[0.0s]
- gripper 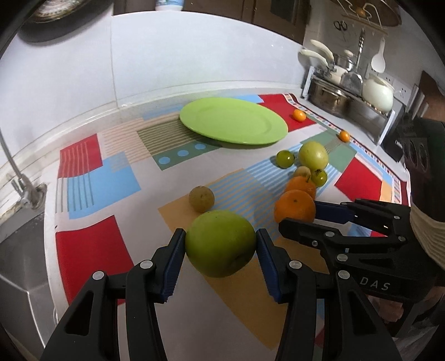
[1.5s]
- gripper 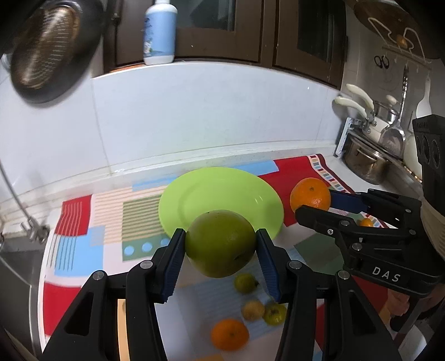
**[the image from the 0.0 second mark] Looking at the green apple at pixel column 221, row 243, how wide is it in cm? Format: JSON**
{"answer_cm": 4.6}

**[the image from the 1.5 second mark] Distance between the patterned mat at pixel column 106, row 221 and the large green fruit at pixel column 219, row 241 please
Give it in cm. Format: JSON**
{"answer_cm": 27.3}

